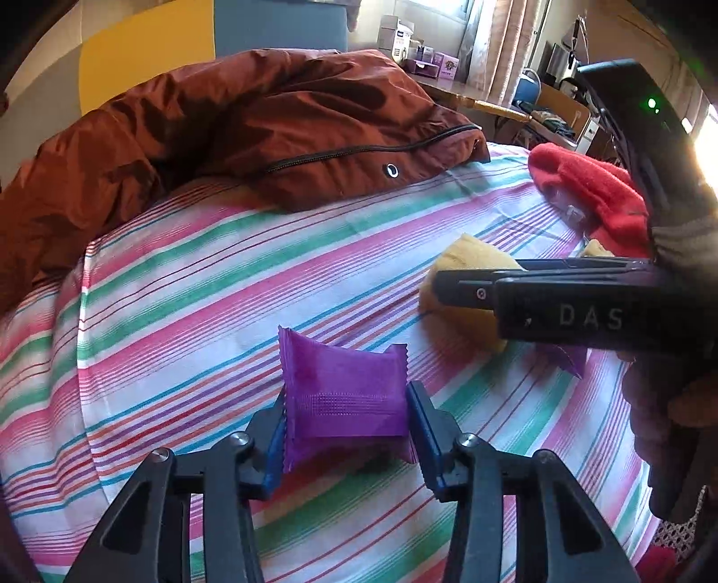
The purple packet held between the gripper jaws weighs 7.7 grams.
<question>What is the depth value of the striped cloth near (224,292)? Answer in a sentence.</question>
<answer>The z-distance from the camera to the striped cloth near (224,292) is 0.147m.</answer>
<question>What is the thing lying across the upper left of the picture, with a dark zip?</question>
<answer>A reddish-brown jacket</answer>
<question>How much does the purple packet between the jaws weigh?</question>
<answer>7.7 grams</answer>
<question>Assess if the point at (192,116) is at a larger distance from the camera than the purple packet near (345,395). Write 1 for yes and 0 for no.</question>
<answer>1</answer>
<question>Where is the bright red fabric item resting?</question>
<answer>The red fabric item is on the striped bedding.</answer>
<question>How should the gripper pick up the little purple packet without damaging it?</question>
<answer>Grip both sides gently, without crushing it</answer>
